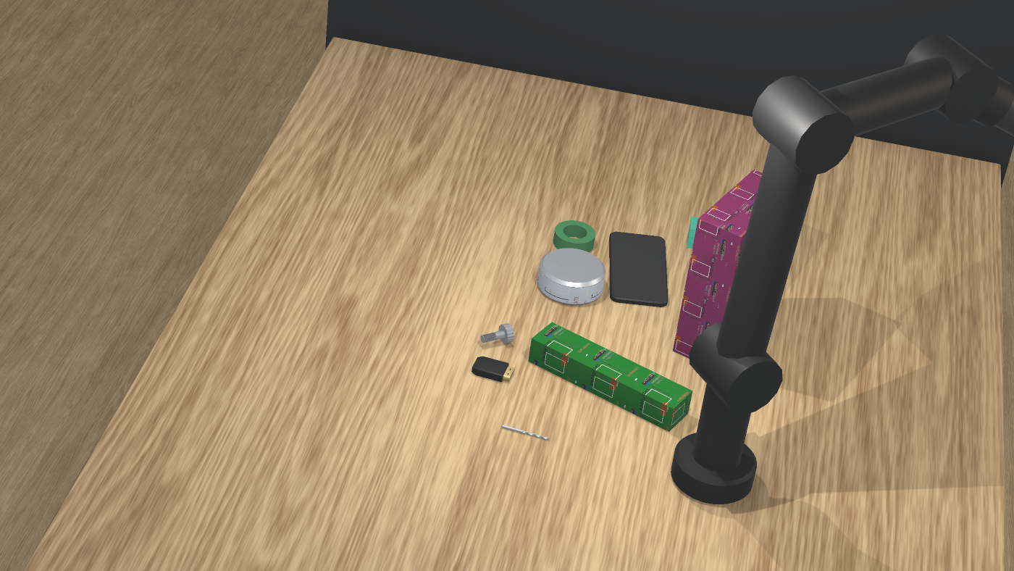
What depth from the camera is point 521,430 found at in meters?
2.343

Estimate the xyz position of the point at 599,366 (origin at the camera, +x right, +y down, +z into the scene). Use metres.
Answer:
(0.110, 0.096, 2.405)

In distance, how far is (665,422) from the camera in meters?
2.372

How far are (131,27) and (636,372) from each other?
2.458 meters

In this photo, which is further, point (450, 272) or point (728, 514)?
point (450, 272)

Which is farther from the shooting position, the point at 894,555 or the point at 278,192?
the point at 278,192

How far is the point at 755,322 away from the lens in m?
2.155

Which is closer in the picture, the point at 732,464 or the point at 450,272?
the point at 732,464

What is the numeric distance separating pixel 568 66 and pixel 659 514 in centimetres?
96.2

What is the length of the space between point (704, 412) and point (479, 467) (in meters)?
0.262

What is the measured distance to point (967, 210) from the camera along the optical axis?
9.360 feet

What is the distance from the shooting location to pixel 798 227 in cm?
209.8

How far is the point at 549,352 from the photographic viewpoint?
2.431m

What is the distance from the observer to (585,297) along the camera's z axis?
2.556 m

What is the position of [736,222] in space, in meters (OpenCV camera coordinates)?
(0.271, -0.074, 2.392)

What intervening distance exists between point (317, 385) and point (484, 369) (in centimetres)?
20.2

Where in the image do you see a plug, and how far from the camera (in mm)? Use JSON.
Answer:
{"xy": [492, 369], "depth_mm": 2421}

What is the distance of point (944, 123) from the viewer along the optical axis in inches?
116.13
